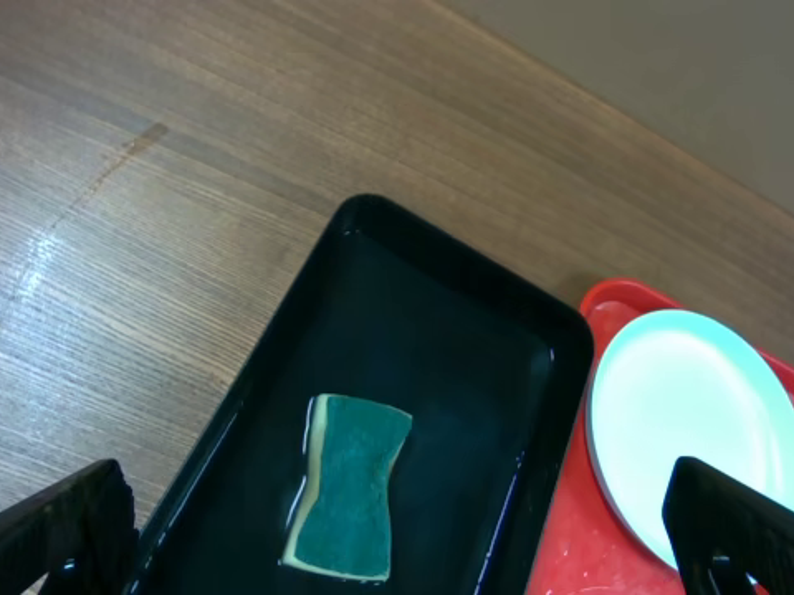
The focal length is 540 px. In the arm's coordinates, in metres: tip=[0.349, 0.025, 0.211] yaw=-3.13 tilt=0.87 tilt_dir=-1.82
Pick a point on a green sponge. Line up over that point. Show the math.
Green sponge: pixel (338, 546)
Going straight down, the gripper lands at: (277, 503)
Error right in the image: about 0.020 m
Error up in the image: about -0.017 m
Image right, in the arm's axes = (cos(yaw), sin(yaw)) = (cos(-3.13), sin(-3.13)) = (-1.000, -0.012)
Image up, in the arm's axes = (-sin(yaw), cos(yaw)) = (0.012, -1.000)
Move = error right * image right + error up * image up = 0.020 * (-1.000, -0.012) + (-0.017) * (0.012, -1.000) = (-0.020, 0.017) m
New position = tip + move = (0.349, 0.025) + (-0.020, 0.017) = (0.329, 0.042) m
Length of the move = sqrt((-0.020)^2 + 0.017^2) = 0.026 m
Lined up to begin with (within 0.02 m)? 0.026 >= 0.02, so no
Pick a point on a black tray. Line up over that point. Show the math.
Black tray: pixel (411, 329)
Going straight down, the gripper lands at: (277, 503)
Error right in the image: about 0.076 m
Error up in the image: about 0.108 m
Image right, in the arm's axes = (cos(yaw), sin(yaw)) = (cos(-3.13), sin(-3.13)) = (-1.000, -0.012)
Image up, in the arm's axes = (-sin(yaw), cos(yaw)) = (0.012, -1.000)
Move = error right * image right + error up * image up = 0.076 * (-1.000, -0.012) + 0.108 * (0.012, -1.000) = (-0.075, -0.109) m
New position = tip + move = (0.349, 0.025) + (-0.075, -0.109) = (0.274, -0.084) m
Length of the move = sqrt((-0.075)^2 + (-0.109)^2) = 0.132 m
Lined up to begin with (within 0.02 m)? 0.132 >= 0.02, so no
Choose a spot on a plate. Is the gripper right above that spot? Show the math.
Plate: pixel (687, 395)
Going straight down, the gripper lands at: (277, 503)
Error right in the image: about 0.294 m
Error up in the image: about 0.079 m
Image right, in the arm's axes = (cos(yaw), sin(yaw)) = (cos(-3.13), sin(-3.13)) = (-1.000, -0.012)
Image up, in the arm's axes = (-sin(yaw), cos(yaw)) = (0.012, -1.000)
Move = error right * image right + error up * image up = 0.294 * (-1.000, -0.012) + 0.079 * (0.012, -1.000) = (-0.293, -0.083) m
New position = tip + move = (0.349, 0.025) + (-0.293, -0.083) = (0.056, -0.058) m
Length of the move = sqrt((-0.293)^2 + (-0.083)^2) = 0.305 m
Lined up (within 0.02 m)? 0.305 >= 0.02, so no
